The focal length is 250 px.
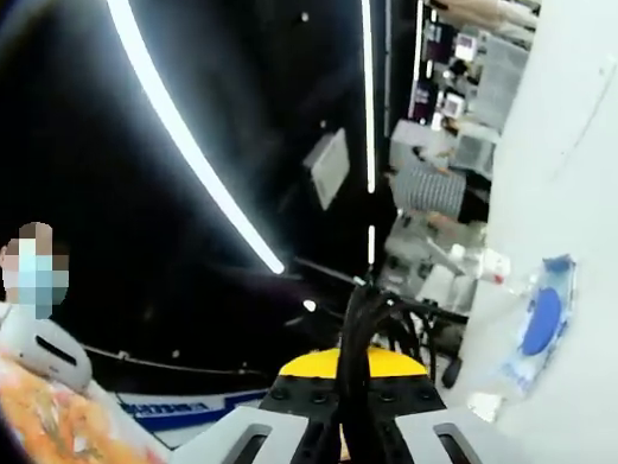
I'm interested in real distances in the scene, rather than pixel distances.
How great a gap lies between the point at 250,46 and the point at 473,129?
236.3 centimetres

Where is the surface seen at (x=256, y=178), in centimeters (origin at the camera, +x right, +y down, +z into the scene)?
(-60.8, -60.7, 280.6)

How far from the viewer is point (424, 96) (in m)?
2.879

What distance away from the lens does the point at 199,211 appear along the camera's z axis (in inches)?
96.98

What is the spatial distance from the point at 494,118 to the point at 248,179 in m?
2.407

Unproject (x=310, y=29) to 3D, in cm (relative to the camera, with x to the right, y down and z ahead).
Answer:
(-9.7, -236.2, 223.5)

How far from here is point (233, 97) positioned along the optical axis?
205.3 cm

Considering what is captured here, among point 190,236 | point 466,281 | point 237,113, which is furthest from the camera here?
point 190,236

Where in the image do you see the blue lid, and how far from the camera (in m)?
(537, 315), 0.249 m

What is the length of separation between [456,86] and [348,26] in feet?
5.699

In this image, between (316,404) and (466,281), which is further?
(466,281)

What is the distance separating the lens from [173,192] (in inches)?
84.44

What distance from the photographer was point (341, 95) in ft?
10.856

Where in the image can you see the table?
(594, 196)

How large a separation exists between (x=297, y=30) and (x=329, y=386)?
3.064 m

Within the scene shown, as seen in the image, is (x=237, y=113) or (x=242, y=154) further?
(x=242, y=154)

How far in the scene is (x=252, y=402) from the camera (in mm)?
3056

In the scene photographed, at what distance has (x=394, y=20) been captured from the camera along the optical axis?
132.69 inches

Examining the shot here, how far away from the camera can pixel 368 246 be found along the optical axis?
16.922ft
